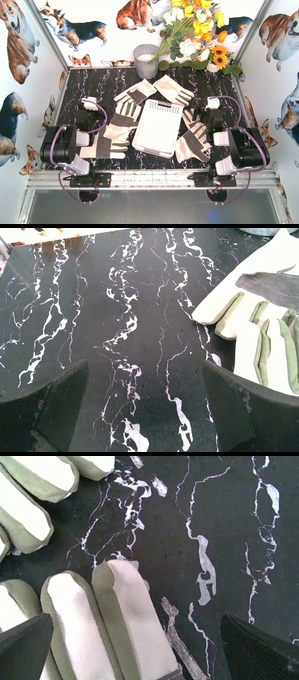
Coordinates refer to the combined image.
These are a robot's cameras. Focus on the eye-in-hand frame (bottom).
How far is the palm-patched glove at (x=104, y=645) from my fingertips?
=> 3.5 centimetres
